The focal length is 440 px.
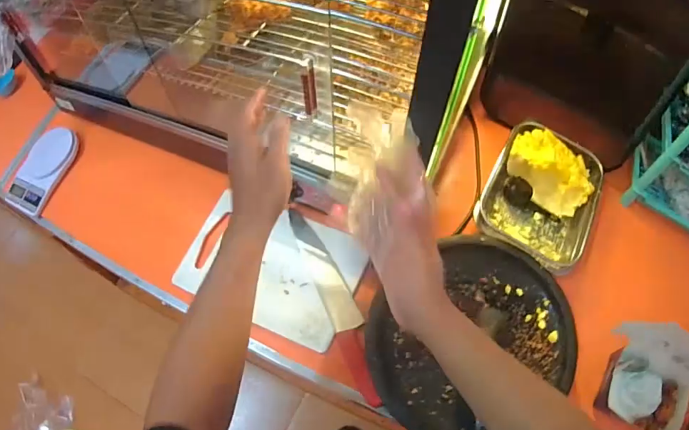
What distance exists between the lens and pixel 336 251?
2.456ft

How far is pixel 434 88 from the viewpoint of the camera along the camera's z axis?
40.0cm

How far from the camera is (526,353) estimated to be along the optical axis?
639 millimetres

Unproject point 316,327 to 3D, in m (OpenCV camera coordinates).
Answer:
(-0.044, 0.179, 0.685)

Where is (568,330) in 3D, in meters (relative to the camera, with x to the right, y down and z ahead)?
(0.372, 0.180, 0.635)

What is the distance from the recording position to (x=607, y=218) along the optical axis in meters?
0.769

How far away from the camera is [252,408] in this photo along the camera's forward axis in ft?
4.486

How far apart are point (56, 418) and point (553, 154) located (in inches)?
70.56

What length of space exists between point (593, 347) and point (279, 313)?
558mm

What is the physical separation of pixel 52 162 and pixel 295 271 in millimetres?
609

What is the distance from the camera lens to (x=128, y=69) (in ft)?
3.080

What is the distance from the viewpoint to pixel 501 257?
2.317ft

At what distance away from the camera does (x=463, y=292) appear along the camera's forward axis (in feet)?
2.261

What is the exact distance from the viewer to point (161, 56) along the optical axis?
90.9 cm

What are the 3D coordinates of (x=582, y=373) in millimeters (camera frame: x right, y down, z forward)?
(425, 266, 654)

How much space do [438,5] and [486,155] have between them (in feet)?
1.893

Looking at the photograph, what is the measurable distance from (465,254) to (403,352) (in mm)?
195
